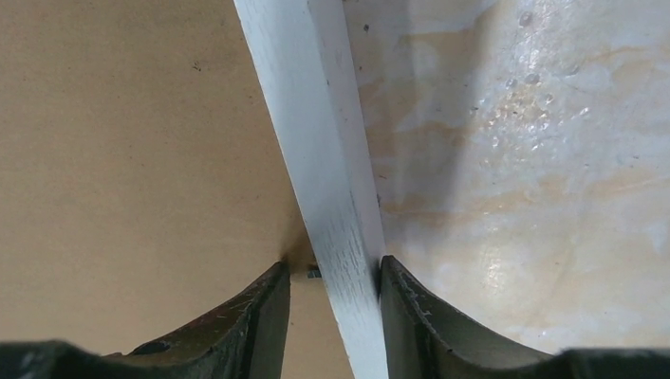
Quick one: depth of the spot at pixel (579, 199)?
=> Estimated at 12.9 cm.
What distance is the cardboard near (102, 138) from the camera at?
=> That's 14.1 cm.
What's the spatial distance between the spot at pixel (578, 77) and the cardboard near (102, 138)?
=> Somewhere around 14.8 cm.
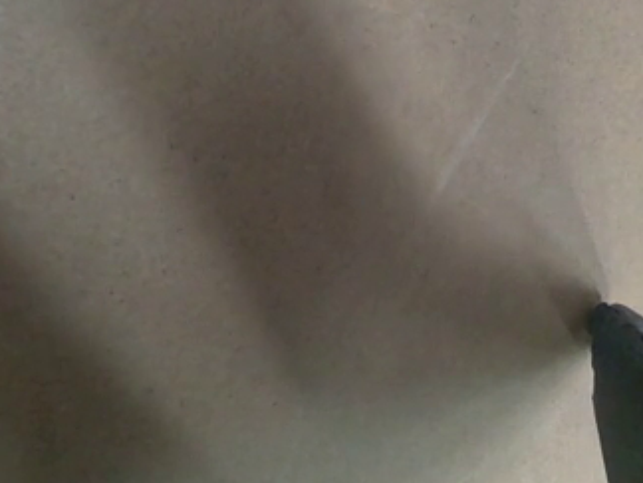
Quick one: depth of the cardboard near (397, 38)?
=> Estimated at 10.4 cm.
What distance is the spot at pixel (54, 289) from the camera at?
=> That's 9.5 cm.
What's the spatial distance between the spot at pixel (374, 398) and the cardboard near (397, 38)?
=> Somewhere around 5.3 cm.
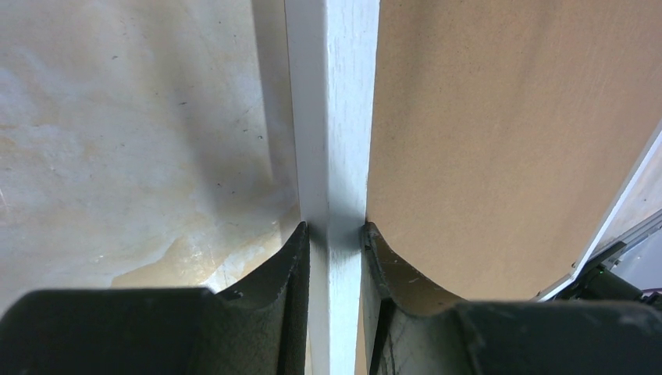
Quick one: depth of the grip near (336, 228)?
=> Estimated at 13.0 cm.
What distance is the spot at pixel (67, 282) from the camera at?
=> That's 11.4 cm.
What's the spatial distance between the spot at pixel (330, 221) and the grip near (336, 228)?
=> Somewhere around 0.5 cm.
